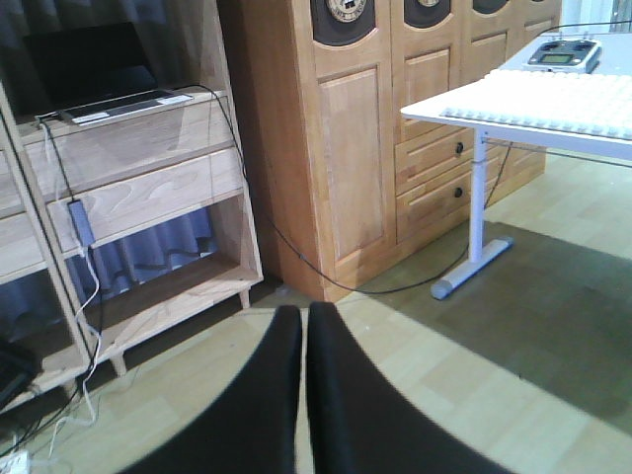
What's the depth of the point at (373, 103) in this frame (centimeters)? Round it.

roughly 159 cm

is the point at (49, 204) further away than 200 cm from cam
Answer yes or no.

no

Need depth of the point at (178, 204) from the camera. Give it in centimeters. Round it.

roughly 143 cm

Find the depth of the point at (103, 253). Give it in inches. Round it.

roughly 68 in

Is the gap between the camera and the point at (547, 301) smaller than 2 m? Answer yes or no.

yes

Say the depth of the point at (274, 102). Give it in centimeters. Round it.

roughly 149 cm

